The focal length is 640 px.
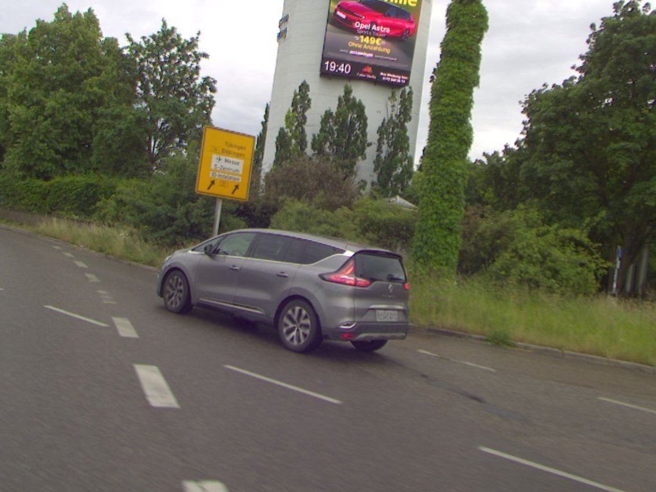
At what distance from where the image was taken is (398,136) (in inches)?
2171

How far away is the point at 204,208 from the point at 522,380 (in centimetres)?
1256

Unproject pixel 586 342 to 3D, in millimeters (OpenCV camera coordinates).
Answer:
(5471, 1957, 14076)

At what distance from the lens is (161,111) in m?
31.0

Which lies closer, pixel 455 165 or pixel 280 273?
pixel 280 273

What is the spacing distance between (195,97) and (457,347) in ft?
85.1

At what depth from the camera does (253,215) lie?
28133mm

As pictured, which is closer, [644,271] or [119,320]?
[119,320]

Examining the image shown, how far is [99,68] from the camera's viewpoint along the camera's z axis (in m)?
38.1

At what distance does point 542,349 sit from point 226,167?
10.4 meters

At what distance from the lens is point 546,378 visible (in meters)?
10.5

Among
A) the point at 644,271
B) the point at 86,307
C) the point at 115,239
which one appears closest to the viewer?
the point at 86,307

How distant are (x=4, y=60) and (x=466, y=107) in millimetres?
38883

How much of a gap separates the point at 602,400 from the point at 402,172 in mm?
46264

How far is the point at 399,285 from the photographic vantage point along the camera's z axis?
8816 millimetres

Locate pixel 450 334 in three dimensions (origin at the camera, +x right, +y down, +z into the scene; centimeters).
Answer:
(259, 181, 1392)

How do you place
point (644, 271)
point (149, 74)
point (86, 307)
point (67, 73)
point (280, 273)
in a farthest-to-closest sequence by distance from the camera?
1. point (67, 73)
2. point (149, 74)
3. point (644, 271)
4. point (86, 307)
5. point (280, 273)

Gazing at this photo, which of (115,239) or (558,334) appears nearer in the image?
(558,334)

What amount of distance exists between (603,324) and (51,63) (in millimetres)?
36006

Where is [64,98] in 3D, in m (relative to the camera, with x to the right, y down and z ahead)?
(-15.50, -8.35, 36.10)

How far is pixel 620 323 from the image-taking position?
49.0ft

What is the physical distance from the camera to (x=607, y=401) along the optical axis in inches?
368

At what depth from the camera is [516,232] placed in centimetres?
1811
